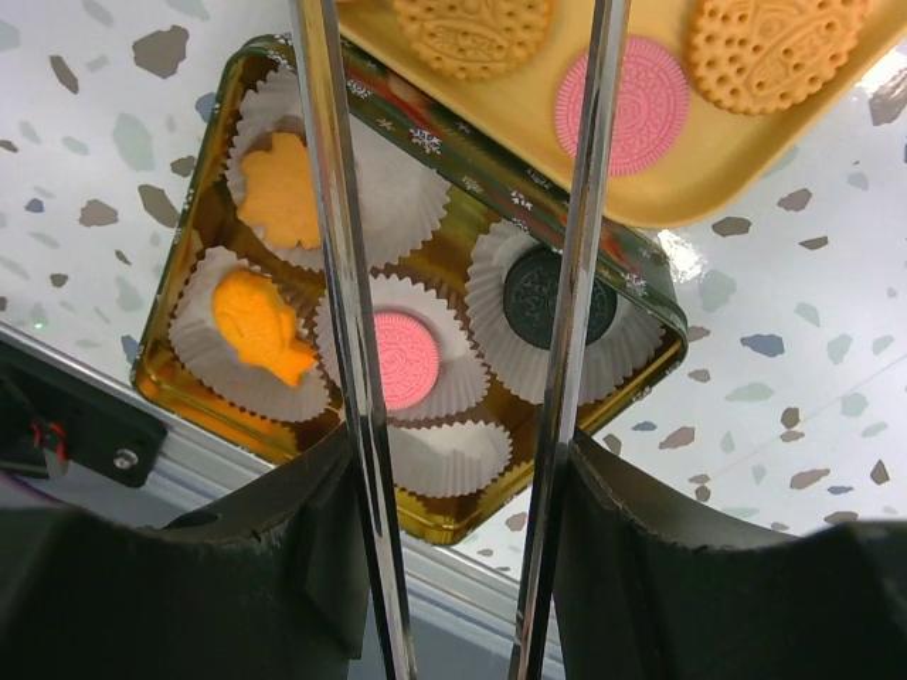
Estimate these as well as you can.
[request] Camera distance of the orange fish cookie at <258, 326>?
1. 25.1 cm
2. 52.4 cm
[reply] 1
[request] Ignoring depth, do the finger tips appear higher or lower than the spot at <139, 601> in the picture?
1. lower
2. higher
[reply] 2
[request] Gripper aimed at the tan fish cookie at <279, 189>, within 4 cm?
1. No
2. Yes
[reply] 1
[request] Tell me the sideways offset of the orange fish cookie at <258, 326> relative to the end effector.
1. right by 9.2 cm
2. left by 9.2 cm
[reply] 2
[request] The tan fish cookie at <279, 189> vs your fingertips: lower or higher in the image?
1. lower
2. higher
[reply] 2
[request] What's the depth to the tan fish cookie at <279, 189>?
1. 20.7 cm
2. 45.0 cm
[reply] 1
